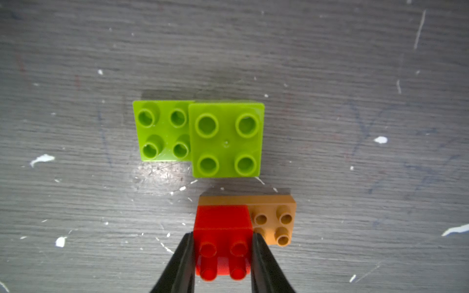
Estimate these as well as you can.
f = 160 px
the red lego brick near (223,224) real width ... 2.9 cm
